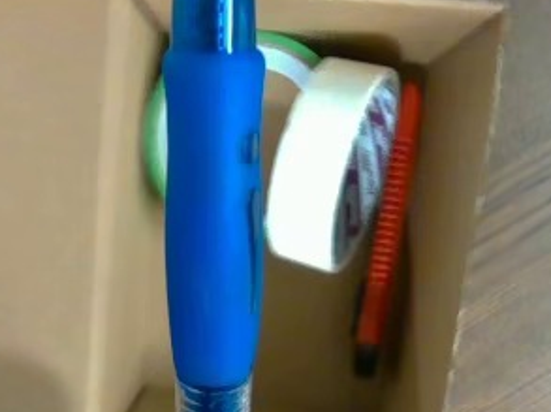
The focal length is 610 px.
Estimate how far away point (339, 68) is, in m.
0.24
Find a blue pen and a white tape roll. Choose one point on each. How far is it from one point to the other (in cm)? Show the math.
Blue pen: at (211, 61), depth: about 7.0 cm
White tape roll: at (337, 140), depth: about 23.0 cm
Offset in the image plane: about 5.1 cm
Depth offset = 23.0 - 7.0 = 16.0 cm
Straight-line distance = sqrt(offset in the image plane^2 + depth offset^2) = sqrt(5.1^2 + 16.0^2) = 16.8 cm
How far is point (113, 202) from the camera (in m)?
0.23
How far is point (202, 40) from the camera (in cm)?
7.0
